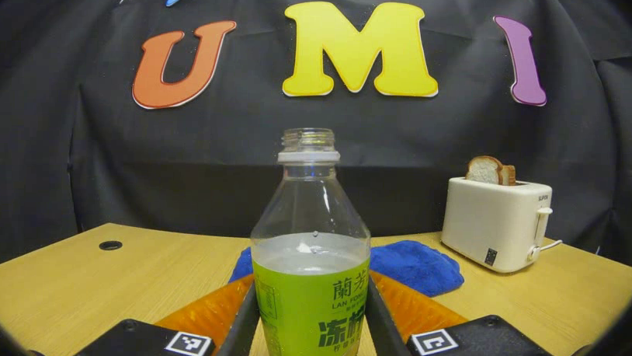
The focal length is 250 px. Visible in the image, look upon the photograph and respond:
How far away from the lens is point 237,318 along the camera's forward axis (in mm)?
88

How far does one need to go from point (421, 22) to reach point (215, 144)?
56.5 centimetres

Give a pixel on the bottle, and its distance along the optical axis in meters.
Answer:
(310, 264), 0.094 meters

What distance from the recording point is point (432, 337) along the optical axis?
62 mm

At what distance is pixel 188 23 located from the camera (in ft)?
1.530

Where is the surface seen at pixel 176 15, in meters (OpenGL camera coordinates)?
(-0.395, 0.527, -0.467)

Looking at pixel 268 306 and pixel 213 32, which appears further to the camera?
pixel 213 32

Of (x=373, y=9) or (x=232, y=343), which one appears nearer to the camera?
(x=232, y=343)

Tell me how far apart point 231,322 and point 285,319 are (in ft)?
0.082

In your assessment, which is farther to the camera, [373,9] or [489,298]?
[373,9]

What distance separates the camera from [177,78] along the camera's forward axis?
46.4cm

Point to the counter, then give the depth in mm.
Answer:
[124,280], 242 mm

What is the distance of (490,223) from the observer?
310mm

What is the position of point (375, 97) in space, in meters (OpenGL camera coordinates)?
(0.116, 0.176, -0.444)

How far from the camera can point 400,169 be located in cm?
45.0

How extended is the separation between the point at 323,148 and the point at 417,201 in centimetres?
41.9

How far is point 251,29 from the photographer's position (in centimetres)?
45.5

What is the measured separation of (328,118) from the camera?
44.6cm

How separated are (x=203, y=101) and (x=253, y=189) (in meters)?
0.240
